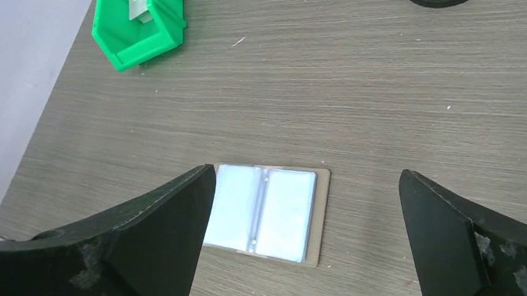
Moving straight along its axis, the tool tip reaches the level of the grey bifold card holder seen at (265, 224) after 85 mm.
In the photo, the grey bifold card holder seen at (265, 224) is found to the left of the gripper.
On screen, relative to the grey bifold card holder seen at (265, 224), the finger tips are higher.
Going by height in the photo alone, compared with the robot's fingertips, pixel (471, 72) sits higher.
